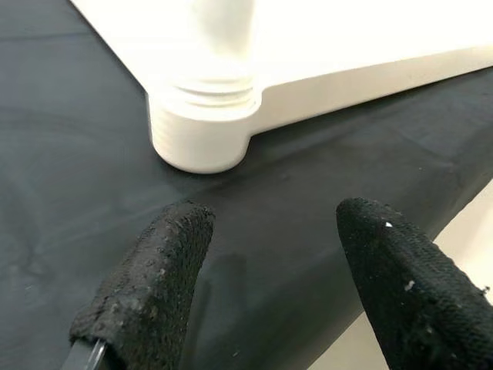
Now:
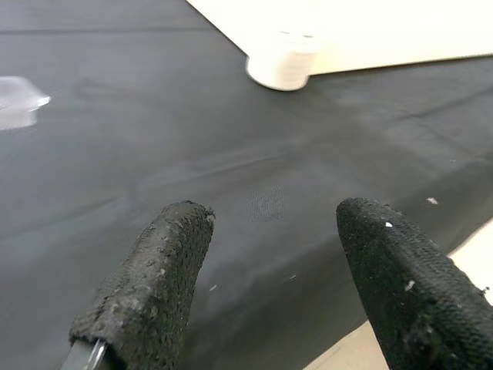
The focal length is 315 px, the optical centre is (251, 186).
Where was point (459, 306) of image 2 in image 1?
on the gripper
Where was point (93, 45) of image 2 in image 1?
[6, 60]
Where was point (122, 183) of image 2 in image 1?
[27, 248]
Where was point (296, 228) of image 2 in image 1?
[252, 282]
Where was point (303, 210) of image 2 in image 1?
[261, 256]
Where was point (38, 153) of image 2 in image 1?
out of view
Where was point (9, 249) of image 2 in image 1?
out of view
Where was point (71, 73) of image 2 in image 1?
out of view
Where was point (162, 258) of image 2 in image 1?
on the gripper
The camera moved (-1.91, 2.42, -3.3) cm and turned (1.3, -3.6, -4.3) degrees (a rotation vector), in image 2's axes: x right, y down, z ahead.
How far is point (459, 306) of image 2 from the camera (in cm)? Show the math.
Same point in image 1: it moves with the camera, so can't triangulate
Depth by eye ≈ 5.6 cm
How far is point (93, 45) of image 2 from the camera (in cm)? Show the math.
Same point in image 1: (6, 60)
Lens distortion: small
Corrected for the turn = (6, 60) rotated by (-1.3, 3.6, 4.3) degrees = (47, 57)
Disparity in x = 47 - 93 = -46 px
Pixels from centre = 47 - 251 = -204 px
Depth = (focal length · move right - pixels from centre · move ahead) / disparity = (315 · (-1.91) - (-204) · (-3.3)) / (-46) = (-601.65 - 673.2) / (-46) = -1274.85 / (-46) = 27.7 cm
